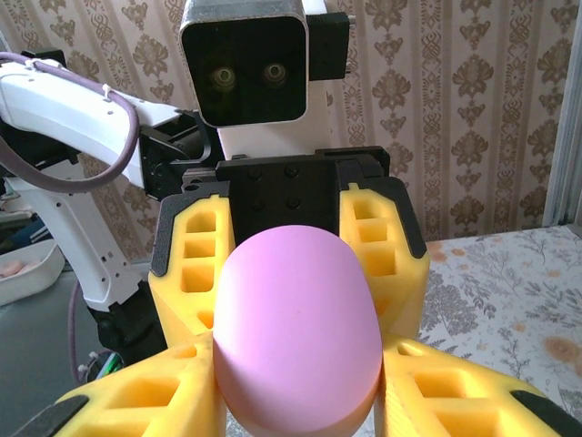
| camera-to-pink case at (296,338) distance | 8 centimeters |
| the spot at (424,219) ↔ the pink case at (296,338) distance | 75 centimeters |
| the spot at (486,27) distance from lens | 59 centimeters |
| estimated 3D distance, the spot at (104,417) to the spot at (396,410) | 5 centimeters |
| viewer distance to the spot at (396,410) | 7 centimeters |
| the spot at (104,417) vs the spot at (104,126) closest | the spot at (104,417) |
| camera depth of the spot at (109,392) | 6 centimeters |
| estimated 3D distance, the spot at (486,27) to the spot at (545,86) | 15 centimeters |
